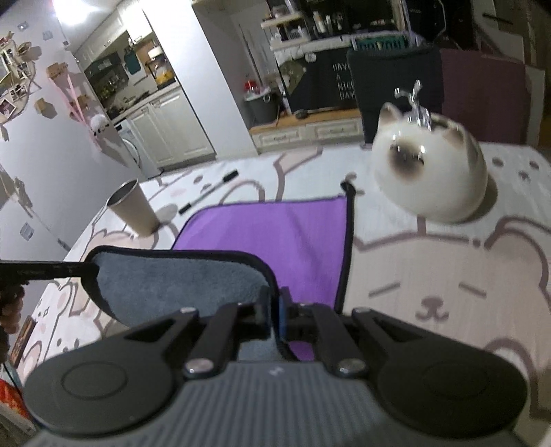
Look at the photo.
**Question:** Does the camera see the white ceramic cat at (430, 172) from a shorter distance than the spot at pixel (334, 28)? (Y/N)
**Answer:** Y.

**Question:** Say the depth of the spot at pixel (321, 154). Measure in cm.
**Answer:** ~46.9 cm.

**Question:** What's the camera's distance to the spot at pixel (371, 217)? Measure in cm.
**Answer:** ~32.3 cm.

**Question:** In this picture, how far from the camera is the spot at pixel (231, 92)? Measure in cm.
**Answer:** ~183.8 cm.

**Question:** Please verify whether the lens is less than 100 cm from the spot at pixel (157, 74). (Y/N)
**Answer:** N.

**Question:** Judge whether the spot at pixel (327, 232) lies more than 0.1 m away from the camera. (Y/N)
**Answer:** Y.

